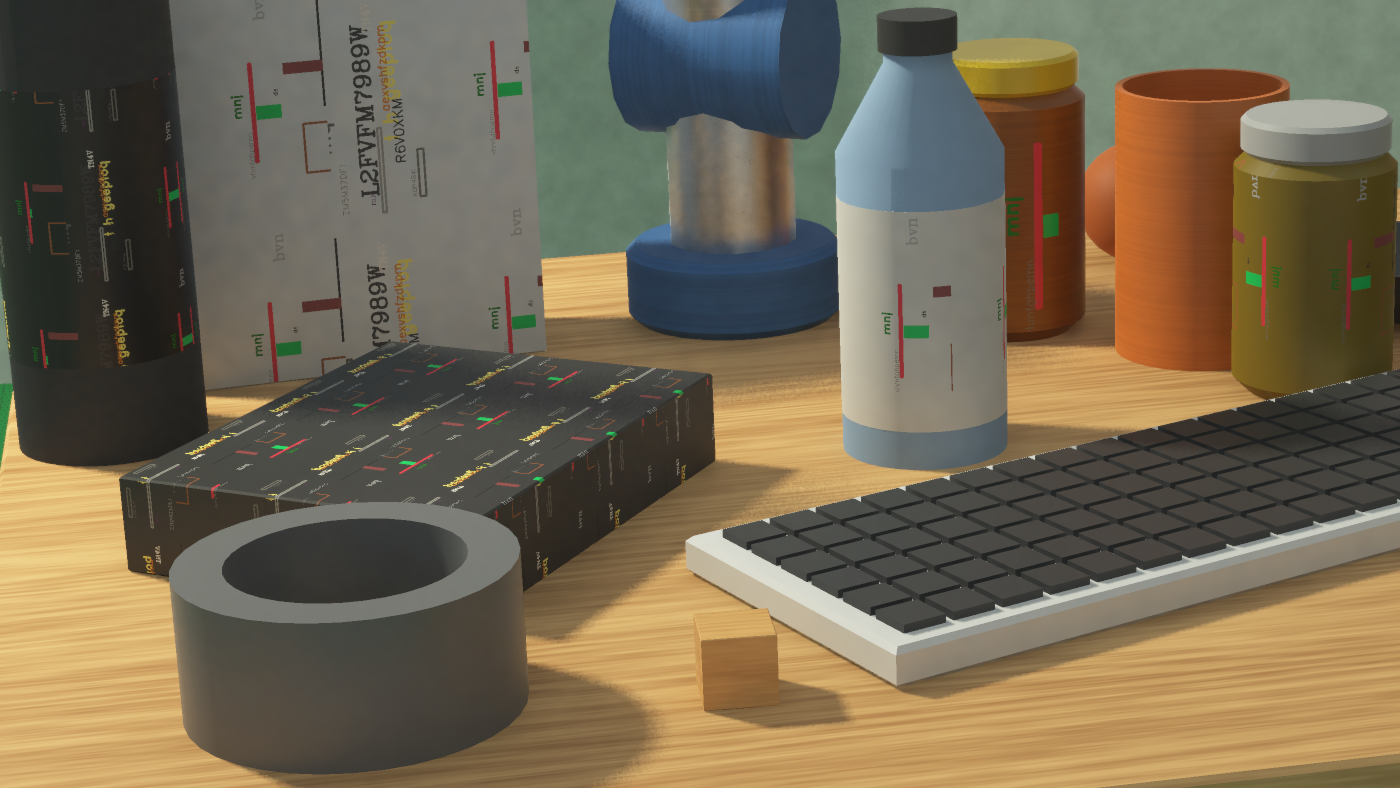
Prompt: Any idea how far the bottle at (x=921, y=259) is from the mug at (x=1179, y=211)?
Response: About 16.4 cm

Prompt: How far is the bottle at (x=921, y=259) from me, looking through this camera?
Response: About 111.3 cm

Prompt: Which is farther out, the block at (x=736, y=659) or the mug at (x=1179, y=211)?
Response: The mug

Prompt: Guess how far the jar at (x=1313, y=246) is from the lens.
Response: About 117.0 cm

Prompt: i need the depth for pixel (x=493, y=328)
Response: About 130.4 cm

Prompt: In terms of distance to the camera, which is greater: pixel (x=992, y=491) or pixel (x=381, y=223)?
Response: Pixel (x=381, y=223)

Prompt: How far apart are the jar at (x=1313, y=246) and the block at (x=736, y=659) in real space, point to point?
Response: About 36.6 cm

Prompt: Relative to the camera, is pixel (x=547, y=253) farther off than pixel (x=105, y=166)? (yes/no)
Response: Yes

